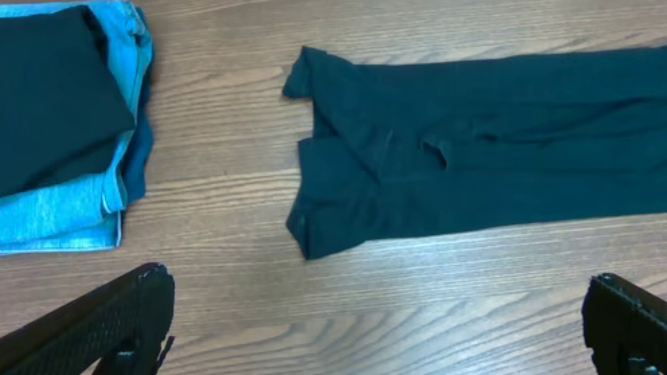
- In this wrist-cam shot, is the cloth at 59,218 on the left or the right side of the fingers?
- left
- lateral delta fingertips to the dark garment at 41,114
A rough figure will do.
- left by 30cm
- Is the gripper going to be short of the cloth at 59,218 even after moving 10cm in the direction it points?
- yes
- Please estimate how far the dark garment at 41,114 lies ahead of the gripper tips along its pointing axis. A rough figure will do.
- 28cm
